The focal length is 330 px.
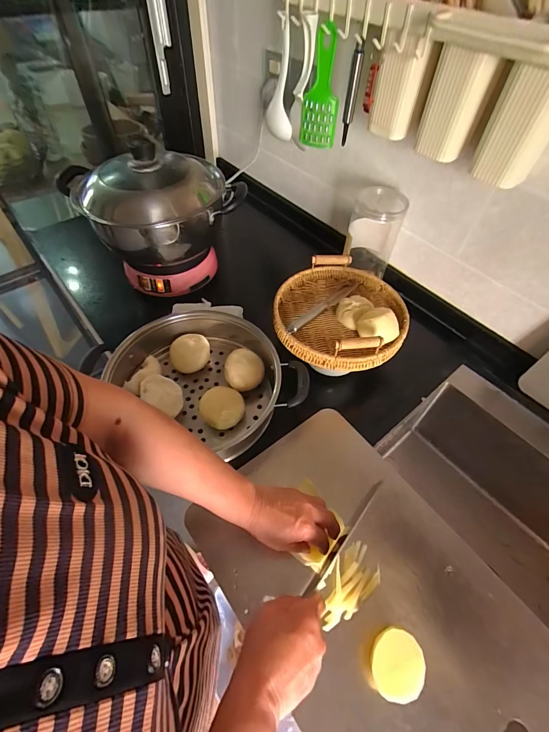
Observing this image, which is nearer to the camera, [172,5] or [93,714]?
[93,714]

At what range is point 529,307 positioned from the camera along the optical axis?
1.894 ft

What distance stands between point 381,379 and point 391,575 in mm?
333

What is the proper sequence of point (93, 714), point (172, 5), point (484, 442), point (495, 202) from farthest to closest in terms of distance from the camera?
point (172, 5), point (484, 442), point (495, 202), point (93, 714)

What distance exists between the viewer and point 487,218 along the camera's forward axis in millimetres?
559

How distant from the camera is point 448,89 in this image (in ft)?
1.502

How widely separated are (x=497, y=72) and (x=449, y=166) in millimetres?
133

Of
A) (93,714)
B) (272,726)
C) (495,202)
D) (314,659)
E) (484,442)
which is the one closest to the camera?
(93,714)

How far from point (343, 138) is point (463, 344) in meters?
0.456

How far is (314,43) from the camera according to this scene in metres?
0.564

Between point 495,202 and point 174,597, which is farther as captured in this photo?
point 495,202

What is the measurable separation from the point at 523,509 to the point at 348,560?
1.381ft

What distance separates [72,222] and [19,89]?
302mm

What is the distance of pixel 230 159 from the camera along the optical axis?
3.364 ft

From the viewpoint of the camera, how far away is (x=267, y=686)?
0.276 meters

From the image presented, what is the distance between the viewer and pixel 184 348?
1.965ft

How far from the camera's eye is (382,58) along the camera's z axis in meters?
0.482

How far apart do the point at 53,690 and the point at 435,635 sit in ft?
1.422

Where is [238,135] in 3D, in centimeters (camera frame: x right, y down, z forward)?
(-10.0, -64.4, 93.3)

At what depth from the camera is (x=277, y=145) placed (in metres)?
0.839

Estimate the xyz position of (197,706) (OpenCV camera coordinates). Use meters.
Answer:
(-0.065, 0.287, 0.281)

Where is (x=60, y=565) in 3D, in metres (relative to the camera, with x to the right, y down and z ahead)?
(-0.111, 0.104, 0.173)

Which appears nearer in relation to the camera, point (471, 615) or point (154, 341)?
point (471, 615)
